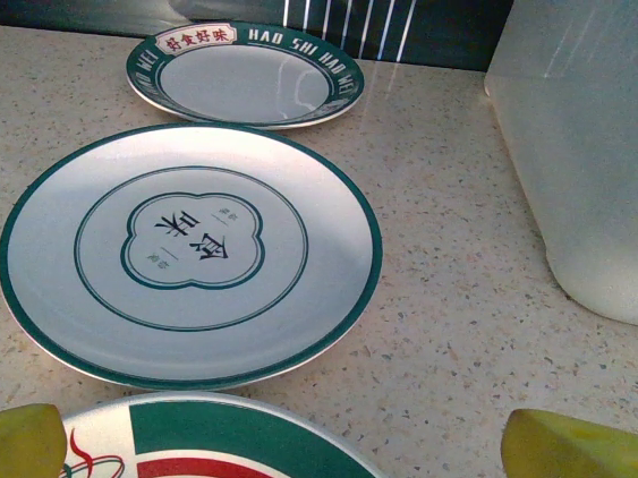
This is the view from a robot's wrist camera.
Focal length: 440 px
Lateral offset direction of the green-ringed plate at (190, 255) relative to the TCP: left or right?
A. right
B. left
-> B.
is the gripper right of the green-rimmed plate at (244, 77)
A. No
B. Yes
-> B.
How far is the green-ringed plate at (190, 255) in front of your fingers, counting only the direction they point?
A. 52.7 cm
B. 33.5 cm
C. 21.3 cm
D. 13.5 cm
-> D.
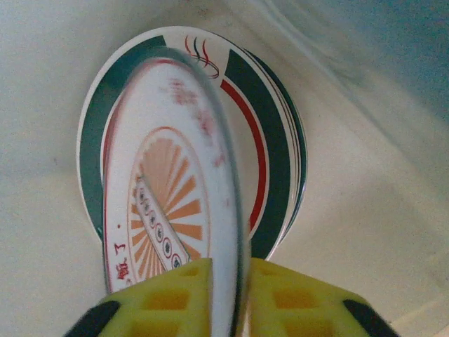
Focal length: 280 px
Lateral offset direction of the plate at (168, 204) relative to the TCP: left or right?
A. left
B. right
-> A.
How far is the plate at (168, 204) in front of your fingers, counting only the direction they point?
A. 6.2 cm
B. 22.3 cm
C. 11.7 cm
-> A.
